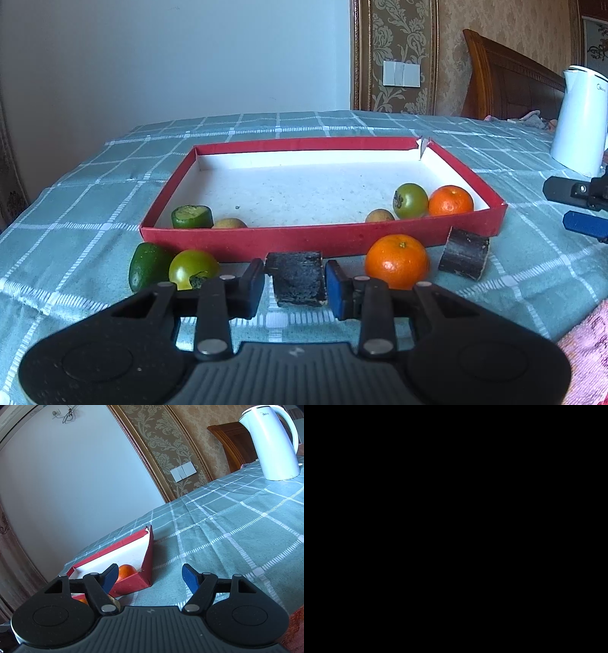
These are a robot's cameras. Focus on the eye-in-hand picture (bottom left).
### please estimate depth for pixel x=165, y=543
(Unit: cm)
32.8

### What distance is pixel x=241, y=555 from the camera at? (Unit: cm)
16.6

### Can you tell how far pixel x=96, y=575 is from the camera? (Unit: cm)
9.6

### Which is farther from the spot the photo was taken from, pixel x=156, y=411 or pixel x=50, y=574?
pixel x=50, y=574

